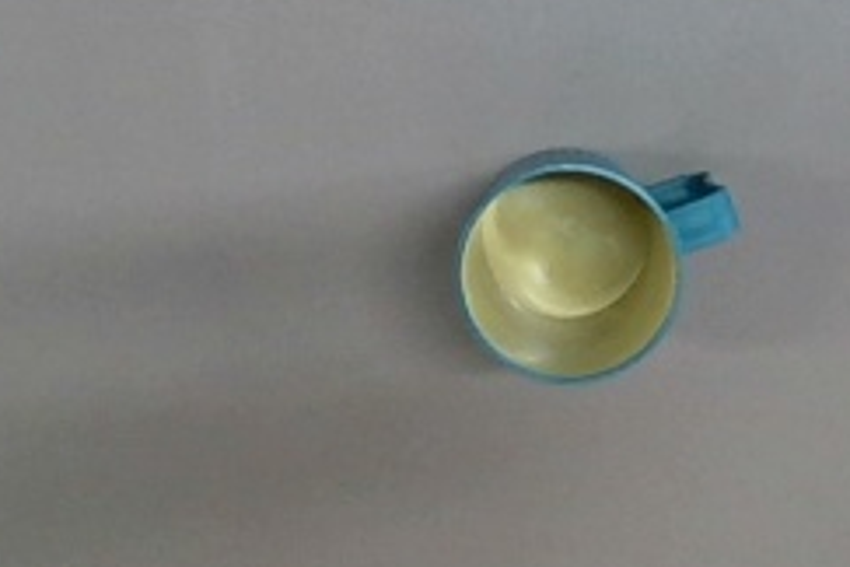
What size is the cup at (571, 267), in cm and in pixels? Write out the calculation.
True size: about 9.4 cm
Edges: (504, 363), (634, 180)
Apparent size = sqrt((634 - 504)^2 + (363 - 180)^2) = 224 px
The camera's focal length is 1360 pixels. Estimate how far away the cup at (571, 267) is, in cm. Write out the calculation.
Depth = focal length * true size / apparent size = 1360 * 9.4 / 224 = 57.1 cm
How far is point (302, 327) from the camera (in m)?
0.588
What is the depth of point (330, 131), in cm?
58.2
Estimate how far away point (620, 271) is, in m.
0.582
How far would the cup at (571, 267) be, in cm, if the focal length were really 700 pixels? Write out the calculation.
Depth = focal length * true size / apparent size = 700 * 9.4 / 224 = 29.4 cm
